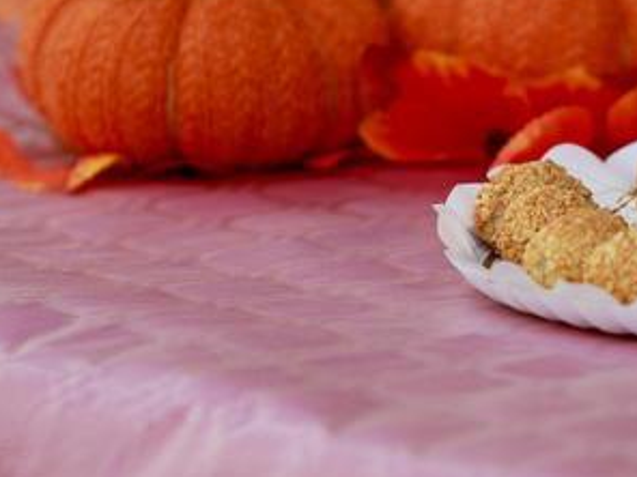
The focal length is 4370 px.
- the orange fabric leaf at (18,162) camera distance: 1.68 metres
